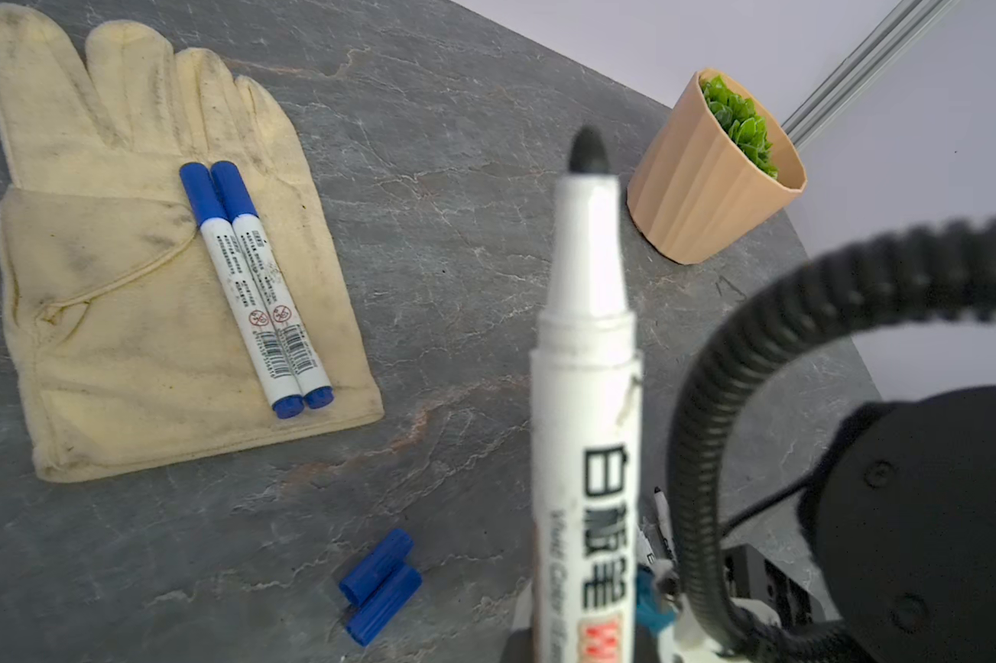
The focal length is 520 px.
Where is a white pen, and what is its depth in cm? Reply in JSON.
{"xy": [585, 408], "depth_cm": 5.5}
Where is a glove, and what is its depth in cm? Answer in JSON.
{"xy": [100, 297], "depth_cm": 23.0}
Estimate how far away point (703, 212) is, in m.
0.458
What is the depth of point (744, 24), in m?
0.657
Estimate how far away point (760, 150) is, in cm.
44.0
